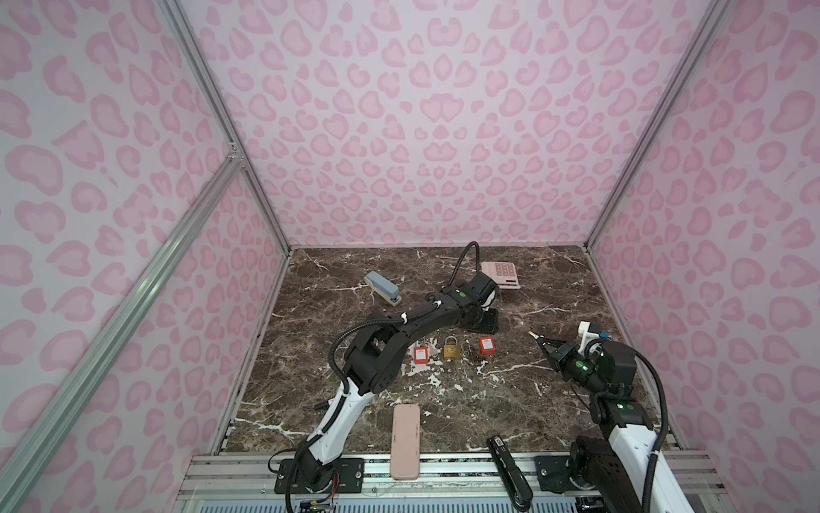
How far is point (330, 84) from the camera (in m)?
0.84
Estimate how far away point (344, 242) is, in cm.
126.0
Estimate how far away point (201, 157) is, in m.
0.82
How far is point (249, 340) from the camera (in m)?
1.03
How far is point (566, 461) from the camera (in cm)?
76.2
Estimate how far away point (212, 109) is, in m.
0.84
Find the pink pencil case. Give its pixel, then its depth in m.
(405, 422), 0.804 m
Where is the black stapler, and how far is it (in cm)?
(516, 483), 69.2 cm
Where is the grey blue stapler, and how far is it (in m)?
(386, 290), 1.033 m
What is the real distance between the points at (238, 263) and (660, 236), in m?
1.26
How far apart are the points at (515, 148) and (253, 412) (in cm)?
105.4
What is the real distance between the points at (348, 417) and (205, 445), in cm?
50.7
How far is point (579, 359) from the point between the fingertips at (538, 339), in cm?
12.0
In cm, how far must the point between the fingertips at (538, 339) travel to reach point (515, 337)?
17.5
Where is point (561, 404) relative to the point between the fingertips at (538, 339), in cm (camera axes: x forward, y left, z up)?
4.5, -7.9, -18.4
